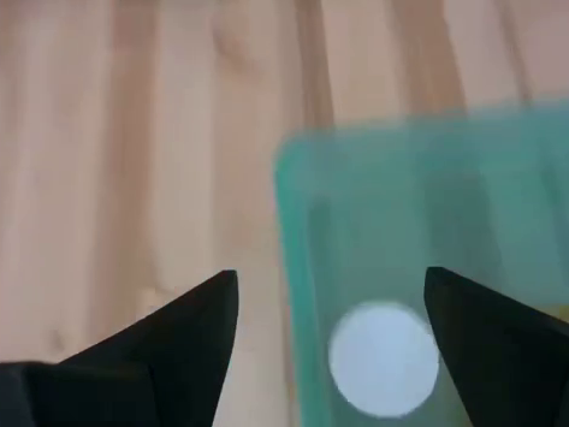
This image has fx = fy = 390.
<question>Estimate the real-world distance between the point at x=173, y=389 and the point at x=211, y=158. Use cm.</question>
<answer>In the real scene, the point at x=173, y=389 and the point at x=211, y=158 are separated by 22.0cm, point to point.</answer>
<question>From the camera's point of view, is the point at x=474, y=67 or the point at x=173, y=389 farther away?</question>
<answer>Comparing the point at x=474, y=67 and the point at x=173, y=389, the more distant object is the point at x=474, y=67.</answer>
<question>How far off is the point at x=59, y=272 from whoever took this picture? Use cm.</question>
<answer>The point at x=59, y=272 lies at roughly 26.1cm from the camera.</answer>
<question>Can you tell how far the point at x=534, y=333 is from the camera? Use cm.</question>
<answer>The distance between the lens and the point at x=534, y=333 is 6.5cm.</answer>
<question>Find the distance between the point at x=498, y=272 and the point at x=59, y=272. Use cm.</question>
<answer>The point at x=498, y=272 and the point at x=59, y=272 sit about 27.7cm from each other.</answer>
<question>Between the point at x=474, y=67 and the point at x=531, y=276, how far is it? Use cm.</question>
<answer>The point at x=474, y=67 lies at a distance from the point at x=531, y=276 of about 14.4cm.</answer>
